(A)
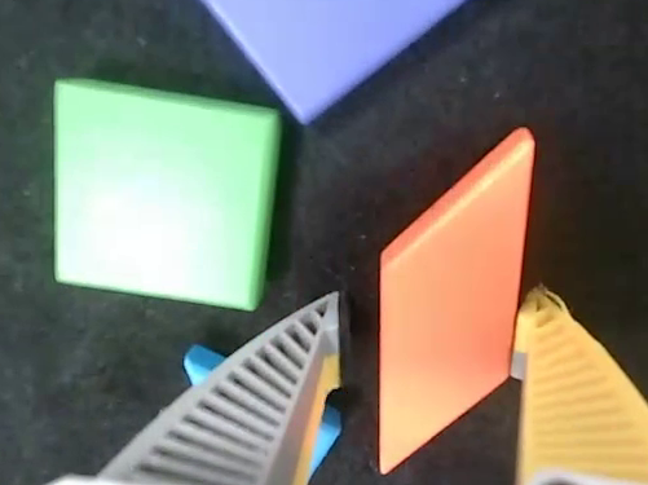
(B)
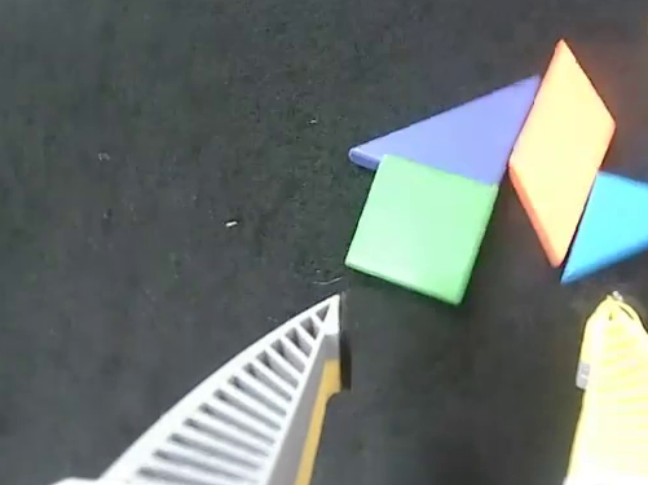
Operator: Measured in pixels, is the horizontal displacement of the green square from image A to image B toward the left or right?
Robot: right
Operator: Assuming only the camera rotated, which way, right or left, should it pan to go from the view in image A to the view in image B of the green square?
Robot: left
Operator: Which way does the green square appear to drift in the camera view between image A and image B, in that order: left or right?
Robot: right
